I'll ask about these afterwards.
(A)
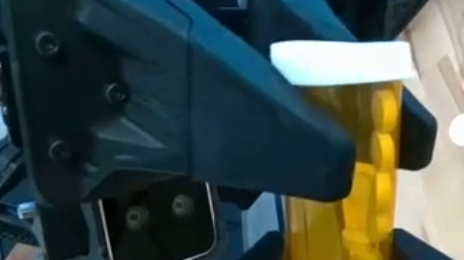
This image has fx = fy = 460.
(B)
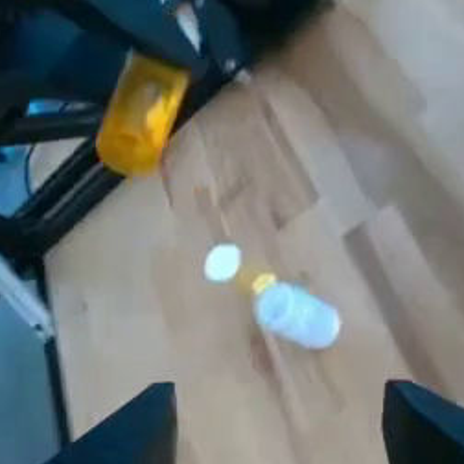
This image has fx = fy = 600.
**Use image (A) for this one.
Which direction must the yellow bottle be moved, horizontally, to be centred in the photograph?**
left

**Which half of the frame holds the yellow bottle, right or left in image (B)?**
left

